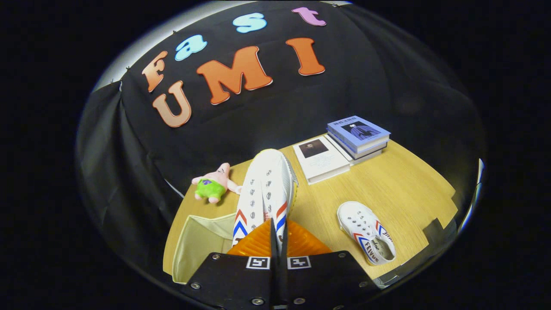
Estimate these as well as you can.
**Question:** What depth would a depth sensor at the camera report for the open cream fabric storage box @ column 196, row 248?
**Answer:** 23.3 cm.

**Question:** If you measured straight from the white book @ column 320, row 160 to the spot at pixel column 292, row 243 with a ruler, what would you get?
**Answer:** 44.0 cm.

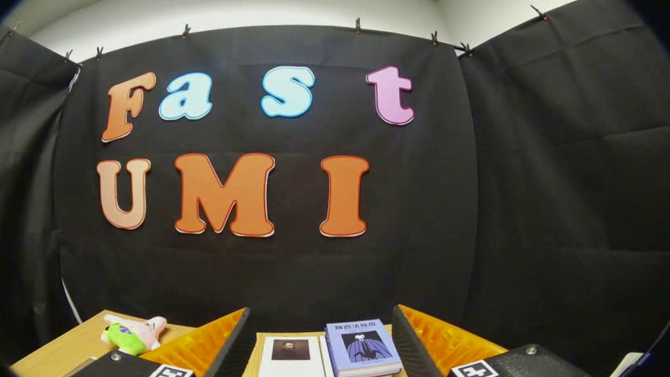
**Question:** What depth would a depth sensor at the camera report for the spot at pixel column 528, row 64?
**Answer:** 69.6 cm.

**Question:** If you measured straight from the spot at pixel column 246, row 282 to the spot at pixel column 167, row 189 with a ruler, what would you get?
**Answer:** 46.2 cm.

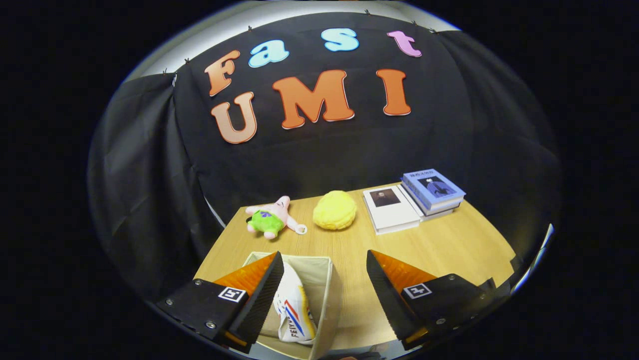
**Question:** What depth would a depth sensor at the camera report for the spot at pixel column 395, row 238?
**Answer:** 45.9 cm.

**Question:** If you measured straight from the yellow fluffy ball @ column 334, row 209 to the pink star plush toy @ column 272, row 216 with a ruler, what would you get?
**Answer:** 22.9 cm.

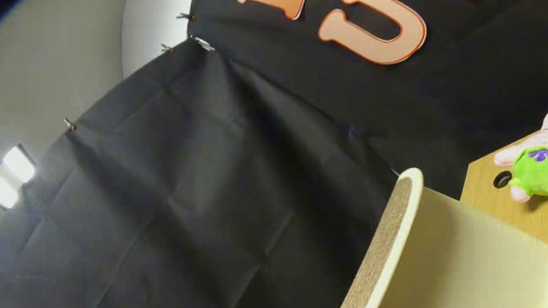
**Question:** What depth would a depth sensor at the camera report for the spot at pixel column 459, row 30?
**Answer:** 55.5 cm.

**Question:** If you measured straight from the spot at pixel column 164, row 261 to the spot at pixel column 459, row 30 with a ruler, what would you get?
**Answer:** 106.6 cm.

